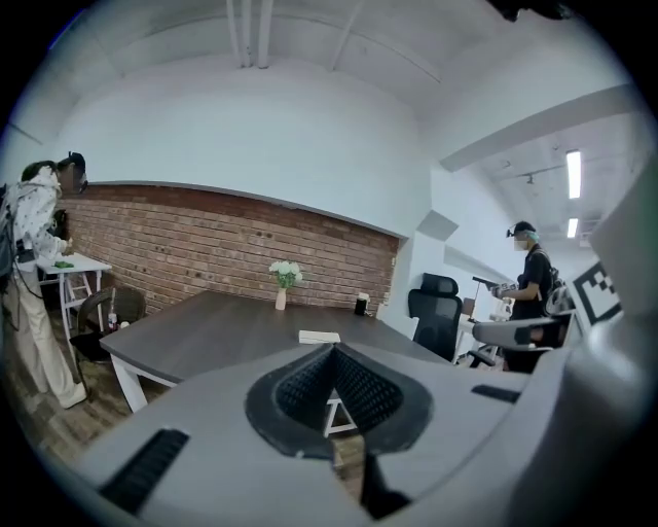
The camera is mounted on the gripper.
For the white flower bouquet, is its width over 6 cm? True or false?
True.

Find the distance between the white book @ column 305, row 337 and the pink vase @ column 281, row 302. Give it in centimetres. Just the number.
38.5

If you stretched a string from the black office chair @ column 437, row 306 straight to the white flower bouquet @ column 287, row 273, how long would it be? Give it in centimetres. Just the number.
113.6

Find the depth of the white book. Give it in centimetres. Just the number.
56.3

